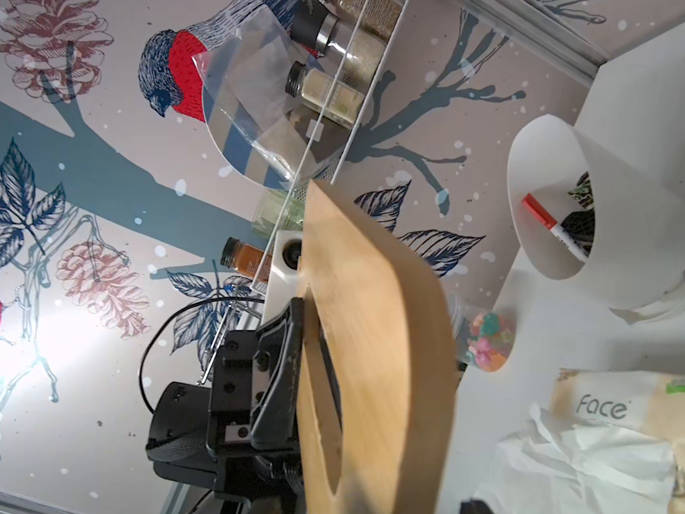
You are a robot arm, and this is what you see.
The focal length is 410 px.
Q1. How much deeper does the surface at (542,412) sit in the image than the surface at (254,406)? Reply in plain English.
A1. 85 mm.

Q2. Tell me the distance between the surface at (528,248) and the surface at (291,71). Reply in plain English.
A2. It comes to 380 mm.

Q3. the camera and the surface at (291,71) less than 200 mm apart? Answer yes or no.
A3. no

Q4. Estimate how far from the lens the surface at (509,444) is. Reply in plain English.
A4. Around 327 mm.

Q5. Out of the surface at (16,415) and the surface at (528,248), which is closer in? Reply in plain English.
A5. The surface at (528,248), it seems.

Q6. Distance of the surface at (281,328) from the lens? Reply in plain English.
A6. 223 mm from the camera.

